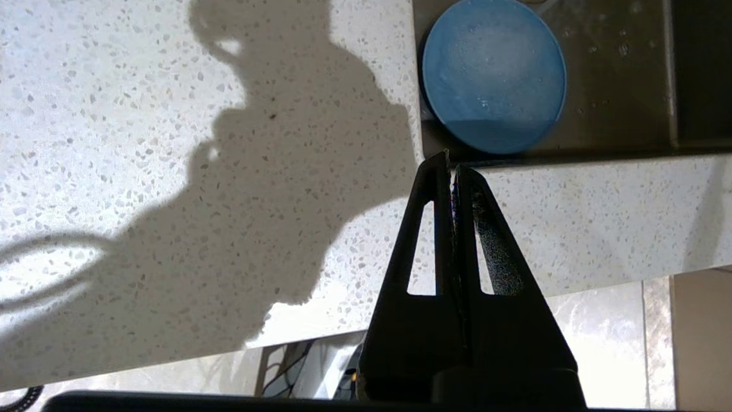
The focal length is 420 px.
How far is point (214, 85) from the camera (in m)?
0.244
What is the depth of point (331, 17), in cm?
26.7
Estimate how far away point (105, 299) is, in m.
0.228
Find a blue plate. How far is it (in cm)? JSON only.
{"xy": [495, 73], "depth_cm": 52.9}
